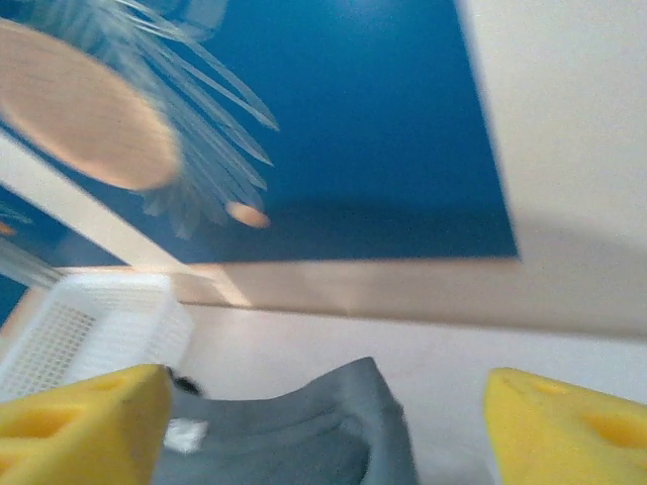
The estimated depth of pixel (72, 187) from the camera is 0.43m.
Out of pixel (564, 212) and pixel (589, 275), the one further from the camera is pixel (589, 275).
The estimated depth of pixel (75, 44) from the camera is 0.25m.
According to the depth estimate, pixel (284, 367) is 0.52m from the camera.
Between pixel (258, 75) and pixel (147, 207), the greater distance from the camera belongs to pixel (147, 207).
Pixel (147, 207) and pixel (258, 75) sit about 0.25m from each other.
